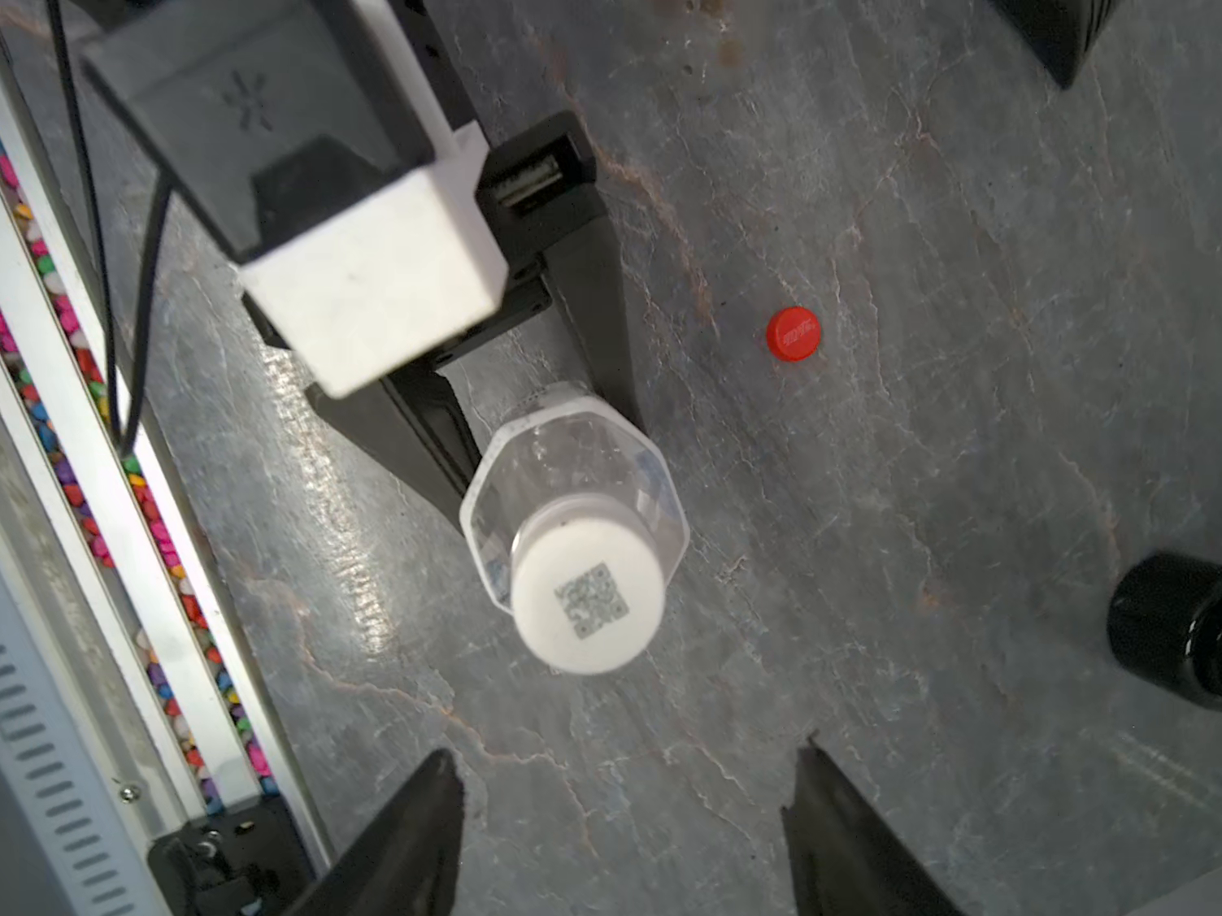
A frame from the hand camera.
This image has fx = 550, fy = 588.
To fit around the small round white plastic cap at pixel (588, 591), the fingers should spread 1 inch.
Out of the small round white plastic cap at pixel (588, 591) and the red cap at pixel (793, 336), the one further from the camera is the red cap.
